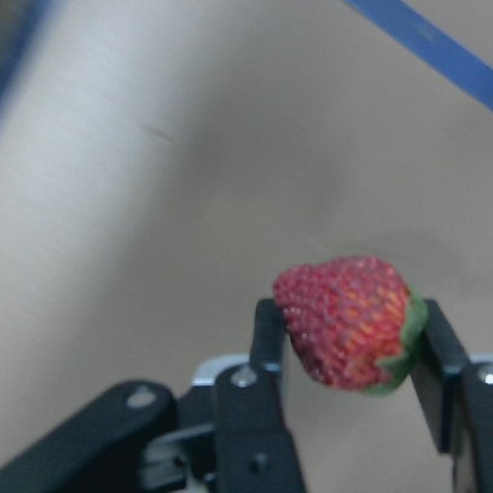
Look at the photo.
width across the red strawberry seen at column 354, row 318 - 0.032 m
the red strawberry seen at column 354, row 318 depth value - 0.132 m
